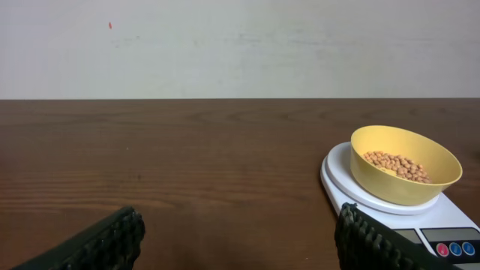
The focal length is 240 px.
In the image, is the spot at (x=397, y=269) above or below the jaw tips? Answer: below
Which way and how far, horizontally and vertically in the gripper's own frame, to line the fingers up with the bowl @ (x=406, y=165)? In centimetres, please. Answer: right by 22.0, then down by 10.5
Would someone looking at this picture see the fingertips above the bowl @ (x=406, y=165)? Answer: no
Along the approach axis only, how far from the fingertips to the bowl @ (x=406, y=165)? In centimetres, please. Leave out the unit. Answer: 20.2
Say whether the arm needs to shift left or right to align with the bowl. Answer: right
